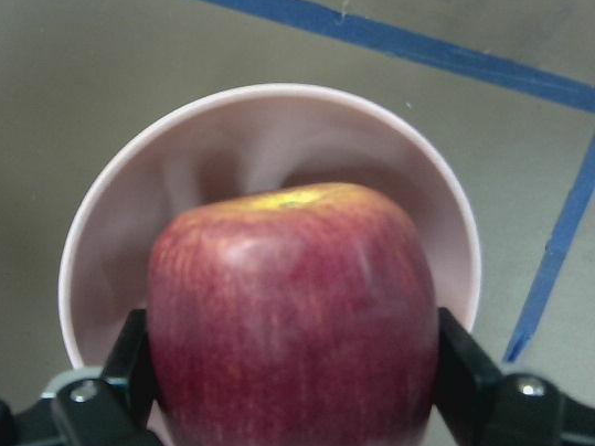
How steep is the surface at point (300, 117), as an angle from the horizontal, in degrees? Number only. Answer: 13
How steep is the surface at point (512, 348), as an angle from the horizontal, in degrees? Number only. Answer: 0
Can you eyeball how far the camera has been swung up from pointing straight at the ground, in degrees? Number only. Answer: 20
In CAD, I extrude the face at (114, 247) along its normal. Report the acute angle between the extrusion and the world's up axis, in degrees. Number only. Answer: 31
